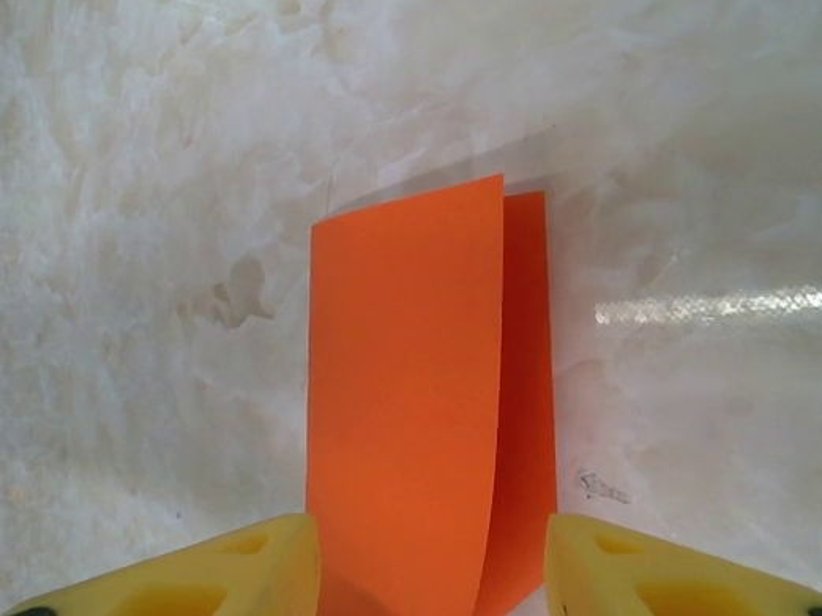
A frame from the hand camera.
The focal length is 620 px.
From the end effector fingertips to the orange paper @ (431, 447) it is fifty-eight millimetres.
